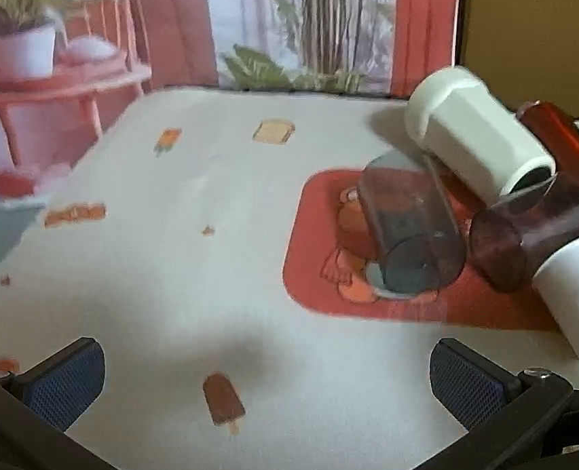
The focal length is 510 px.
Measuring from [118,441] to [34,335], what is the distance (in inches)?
4.41

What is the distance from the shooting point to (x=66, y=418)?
4.31 inches

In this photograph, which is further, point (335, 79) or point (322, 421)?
point (335, 79)

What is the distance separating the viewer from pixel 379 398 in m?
0.29

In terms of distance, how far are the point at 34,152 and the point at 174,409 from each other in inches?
28.64

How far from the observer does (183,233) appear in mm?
409

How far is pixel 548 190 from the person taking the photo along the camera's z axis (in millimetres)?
342

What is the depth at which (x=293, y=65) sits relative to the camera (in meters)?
0.75

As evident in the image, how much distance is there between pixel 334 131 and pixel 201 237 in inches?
7.74

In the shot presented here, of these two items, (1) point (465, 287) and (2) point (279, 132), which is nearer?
(1) point (465, 287)

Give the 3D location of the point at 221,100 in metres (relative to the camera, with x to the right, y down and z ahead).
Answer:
(-0.080, -0.160, 0.583)

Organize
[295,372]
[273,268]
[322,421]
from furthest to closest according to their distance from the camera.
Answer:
1. [273,268]
2. [295,372]
3. [322,421]

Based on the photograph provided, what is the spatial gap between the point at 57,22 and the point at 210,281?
56.6 cm

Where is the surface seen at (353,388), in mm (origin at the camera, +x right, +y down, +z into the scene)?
(40, 94, 301)

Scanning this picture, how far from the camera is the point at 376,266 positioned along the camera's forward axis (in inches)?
14.83

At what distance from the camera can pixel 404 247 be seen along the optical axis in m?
0.32

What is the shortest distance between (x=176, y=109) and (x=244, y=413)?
39.5 cm

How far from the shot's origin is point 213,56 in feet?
2.44

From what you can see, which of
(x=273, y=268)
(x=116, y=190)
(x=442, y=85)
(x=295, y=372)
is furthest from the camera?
(x=116, y=190)

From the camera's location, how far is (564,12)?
1.811 ft

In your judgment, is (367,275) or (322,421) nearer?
(322,421)

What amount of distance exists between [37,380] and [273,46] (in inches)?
27.94

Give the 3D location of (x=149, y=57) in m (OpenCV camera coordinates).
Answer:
(-0.218, -0.279, 0.743)
